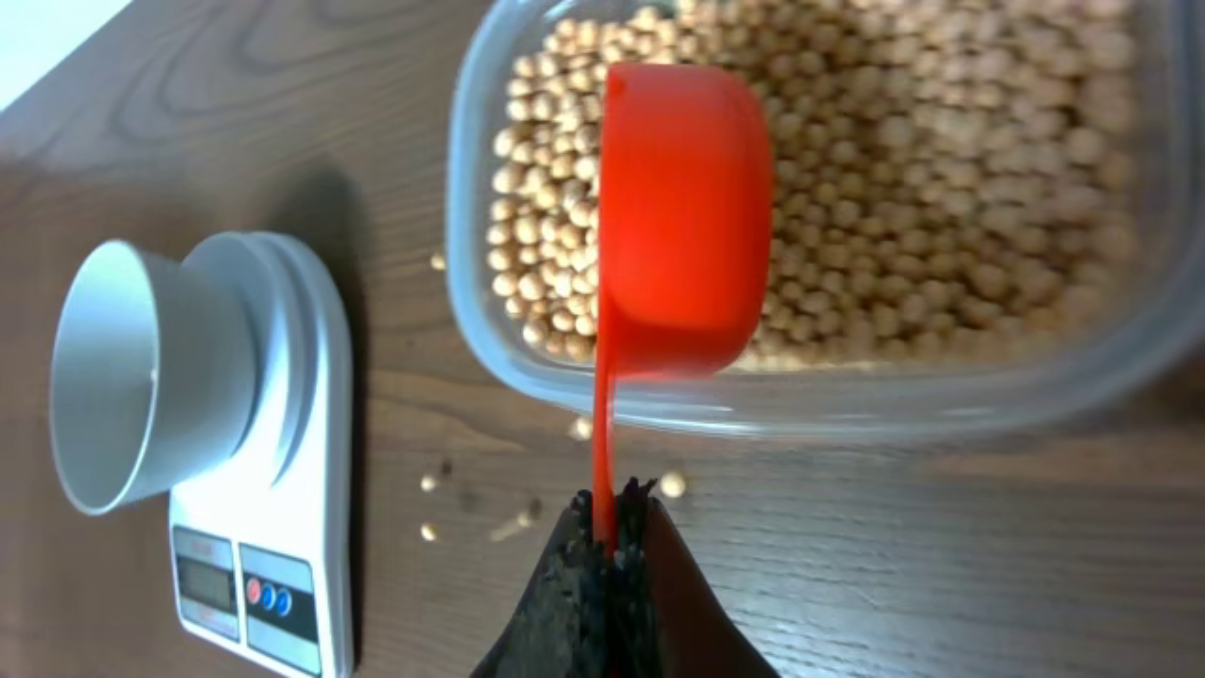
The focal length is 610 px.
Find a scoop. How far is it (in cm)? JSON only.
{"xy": [684, 157], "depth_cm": 10.0}
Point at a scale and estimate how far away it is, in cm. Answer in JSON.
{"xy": [257, 515], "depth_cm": 30.2}
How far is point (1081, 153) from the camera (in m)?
0.11
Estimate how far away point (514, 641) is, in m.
0.06
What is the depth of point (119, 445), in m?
0.30
